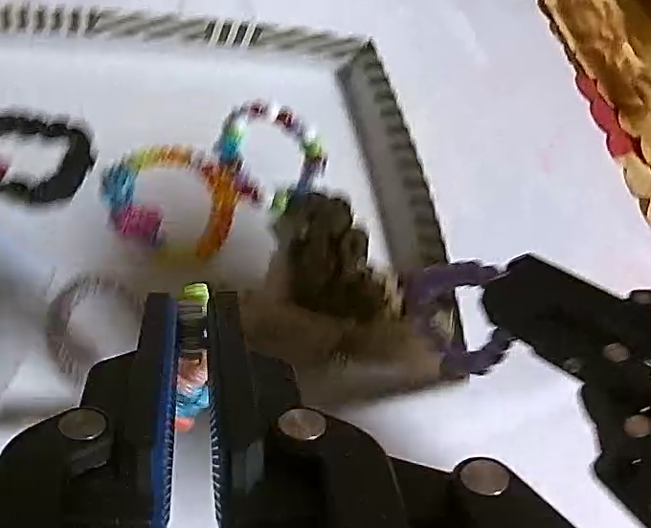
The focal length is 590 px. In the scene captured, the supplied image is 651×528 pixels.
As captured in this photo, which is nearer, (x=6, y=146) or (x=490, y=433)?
(x=6, y=146)

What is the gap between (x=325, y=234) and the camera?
31.1cm

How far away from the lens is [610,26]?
60.8cm

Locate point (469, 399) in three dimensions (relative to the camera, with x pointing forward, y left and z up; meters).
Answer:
(0.338, -0.087, -0.081)

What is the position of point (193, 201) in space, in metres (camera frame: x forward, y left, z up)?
(0.311, 0.071, 0.034)

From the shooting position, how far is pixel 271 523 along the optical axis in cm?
7.3

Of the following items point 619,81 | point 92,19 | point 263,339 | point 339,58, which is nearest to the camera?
point 263,339

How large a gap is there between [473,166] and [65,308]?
0.961 ft

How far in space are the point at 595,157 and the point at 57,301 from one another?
45.3 cm

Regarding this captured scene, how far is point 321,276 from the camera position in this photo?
0.997ft

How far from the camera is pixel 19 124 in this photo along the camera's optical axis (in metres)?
0.275

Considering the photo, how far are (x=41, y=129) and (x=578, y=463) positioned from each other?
0.392 m

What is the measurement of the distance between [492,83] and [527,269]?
32.8 centimetres

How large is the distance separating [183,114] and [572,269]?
0.990ft

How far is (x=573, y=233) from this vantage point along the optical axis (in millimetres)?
435

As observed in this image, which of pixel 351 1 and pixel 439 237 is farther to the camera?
pixel 351 1

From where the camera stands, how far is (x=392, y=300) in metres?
0.318

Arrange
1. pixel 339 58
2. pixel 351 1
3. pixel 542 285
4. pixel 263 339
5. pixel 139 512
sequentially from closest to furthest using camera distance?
1. pixel 139 512
2. pixel 542 285
3. pixel 263 339
4. pixel 339 58
5. pixel 351 1

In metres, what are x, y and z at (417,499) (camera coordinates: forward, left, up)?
(0.076, -0.014, -0.033)

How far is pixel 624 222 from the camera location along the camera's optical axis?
472mm

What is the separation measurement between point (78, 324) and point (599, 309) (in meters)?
0.221

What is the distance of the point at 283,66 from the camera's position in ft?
1.214

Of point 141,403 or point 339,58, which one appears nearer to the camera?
point 141,403
